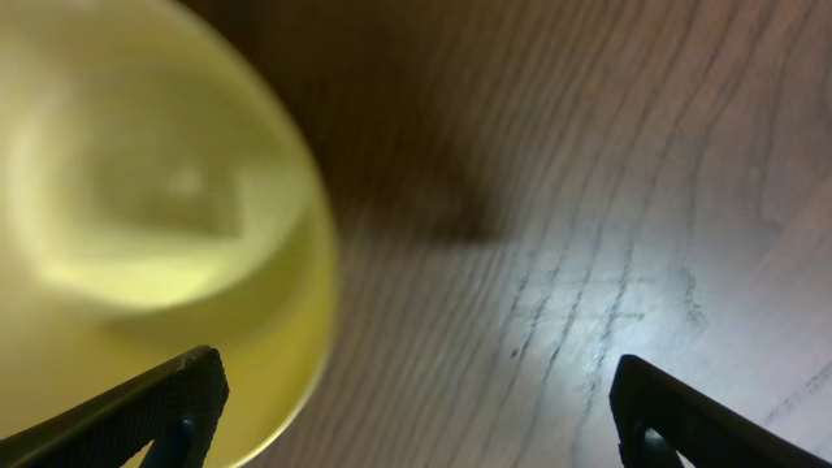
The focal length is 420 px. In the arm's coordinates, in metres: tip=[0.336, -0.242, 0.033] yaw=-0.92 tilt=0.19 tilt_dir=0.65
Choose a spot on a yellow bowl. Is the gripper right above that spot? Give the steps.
Yellow bowl: pixel (169, 242)
Where the gripper would land: (412, 305)
Gap right in the image ≈ -0.077 m
Gap up in the image ≈ 0.021 m
Image right, in the arm's axes = (cos(yaw), sin(yaw)) = (cos(-0.92), sin(-0.92)) = (0.606, -0.796)
Image up, in the arm's axes = (-sin(yaw), cos(yaw)) = (0.796, 0.606)
Move = gap right * image right + gap up * image up = -0.077 * (0.606, -0.796) + 0.021 * (0.796, 0.606) = (-0.030, 0.074) m
Goal = tip + move = (0.336, -0.242) + (-0.030, 0.074) = (0.306, -0.168) m
Distance to move = sqrt((-0.030)^2 + 0.074^2) = 0.080 m
Lined up (within 0.02 m)? 0.080 >= 0.02, so no
